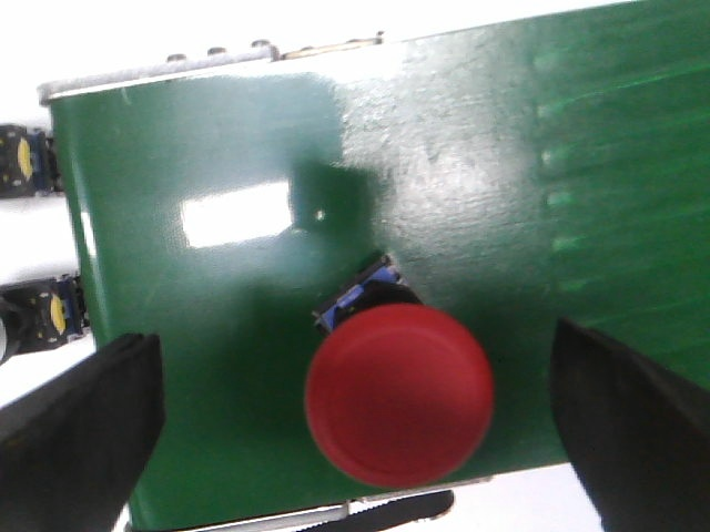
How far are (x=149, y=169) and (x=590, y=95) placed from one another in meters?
0.145

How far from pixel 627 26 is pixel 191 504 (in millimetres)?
213

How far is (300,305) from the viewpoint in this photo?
7.20 inches

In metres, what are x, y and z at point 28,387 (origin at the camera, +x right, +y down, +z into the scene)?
(-0.153, 0.068, 0.256)

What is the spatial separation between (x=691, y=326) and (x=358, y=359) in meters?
0.132

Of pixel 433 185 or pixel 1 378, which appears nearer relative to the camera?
pixel 433 185

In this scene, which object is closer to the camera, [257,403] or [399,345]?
[399,345]

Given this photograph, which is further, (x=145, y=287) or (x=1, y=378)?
(x=1, y=378)

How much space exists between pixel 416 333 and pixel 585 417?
0.112 ft

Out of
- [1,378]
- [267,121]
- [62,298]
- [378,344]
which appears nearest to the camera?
[378,344]

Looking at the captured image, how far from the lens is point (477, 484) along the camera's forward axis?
0.856ft

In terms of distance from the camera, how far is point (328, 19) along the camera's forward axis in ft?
0.795

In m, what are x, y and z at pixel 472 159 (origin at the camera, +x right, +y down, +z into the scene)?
(0.038, -0.027, 0.178)

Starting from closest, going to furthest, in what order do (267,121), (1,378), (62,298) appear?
1. (267,121)
2. (62,298)
3. (1,378)

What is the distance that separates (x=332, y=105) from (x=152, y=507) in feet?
0.490

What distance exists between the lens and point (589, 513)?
0.262 metres

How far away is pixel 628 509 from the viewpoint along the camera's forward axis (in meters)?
0.085

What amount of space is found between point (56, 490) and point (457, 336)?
74mm

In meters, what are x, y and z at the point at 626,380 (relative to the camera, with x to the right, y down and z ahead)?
(0.043, 0.022, 0.088)

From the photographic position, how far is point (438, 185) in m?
0.179

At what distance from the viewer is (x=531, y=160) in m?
0.178

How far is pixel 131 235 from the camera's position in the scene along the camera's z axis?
181mm

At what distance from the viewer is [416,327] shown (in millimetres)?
111
